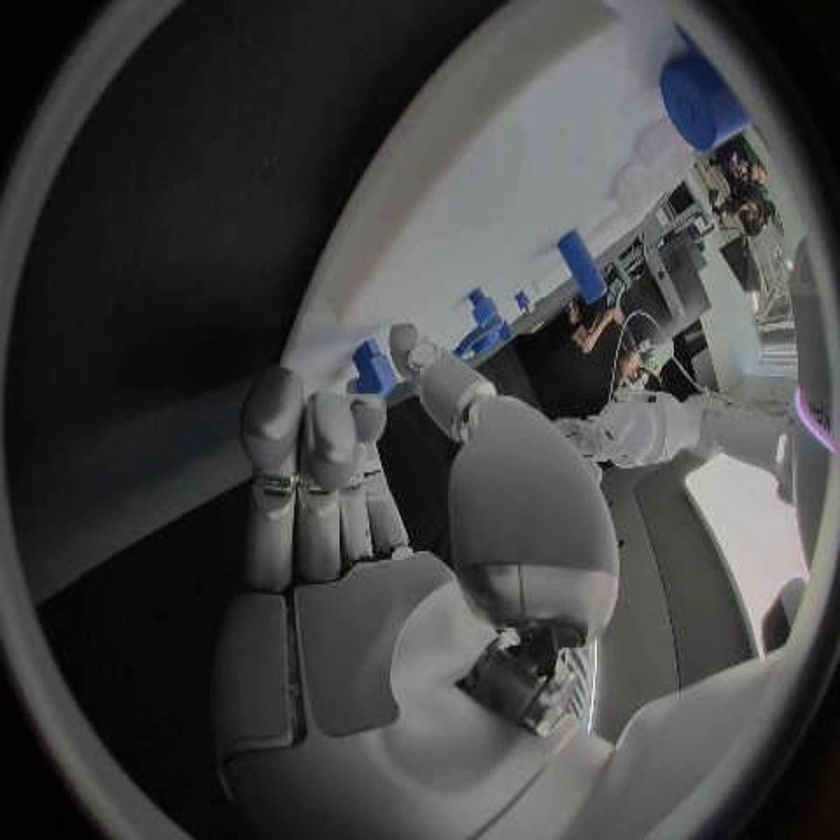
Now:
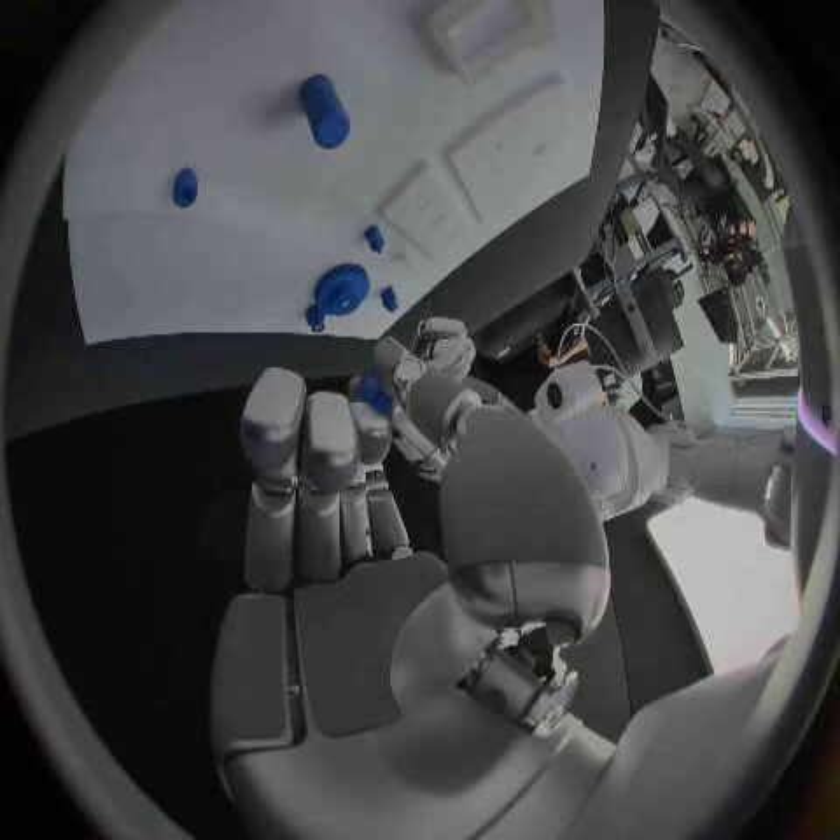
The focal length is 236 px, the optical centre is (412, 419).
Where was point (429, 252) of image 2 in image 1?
[540, 293]
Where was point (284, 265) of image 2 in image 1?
[459, 330]
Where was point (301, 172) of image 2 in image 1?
[520, 276]
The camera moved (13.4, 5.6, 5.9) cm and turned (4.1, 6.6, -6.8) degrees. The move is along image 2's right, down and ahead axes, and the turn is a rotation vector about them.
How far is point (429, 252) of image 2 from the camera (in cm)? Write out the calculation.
In image 1: (540, 293)
Lens distortion: too large to triangulate
Depth ≈ 24.5 cm
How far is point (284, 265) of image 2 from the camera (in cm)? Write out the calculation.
In image 1: (459, 330)
Lens distortion: too large to triangulate
Depth ≈ 16.6 cm
